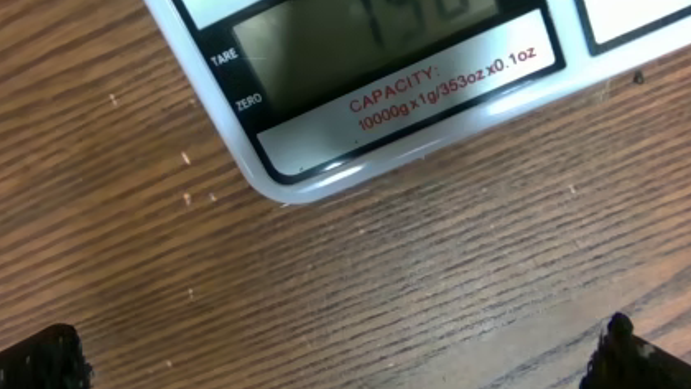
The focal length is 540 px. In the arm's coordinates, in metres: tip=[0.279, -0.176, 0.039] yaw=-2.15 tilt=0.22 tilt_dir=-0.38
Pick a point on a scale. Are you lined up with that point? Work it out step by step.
Scale: pixel (387, 4)
Where the gripper would land: (353, 250)
Gap right in the picture ≈ 0.006 m
Gap up in the picture ≈ 0.062 m
Picture right, in the arm's axes = (cos(yaw), sin(yaw)) = (cos(-2.15), sin(-2.15)) = (-0.547, -0.837)
Picture up, in the arm's axes = (-sin(yaw), cos(yaw)) = (0.837, -0.547)
Move = gap right × picture right + gap up × picture up = 0.006 × (-0.547, -0.837) + 0.062 × (0.837, -0.547) = (0.049, -0.039) m
Goal = tip + move = (0.279, -0.176) + (0.049, -0.039) = (0.328, -0.215) m
Distance to move = √(0.049² + (-0.039)²) = 0.063 m
Lined up (within 0.02 m)? 0.063 ≥ 0.02, so no
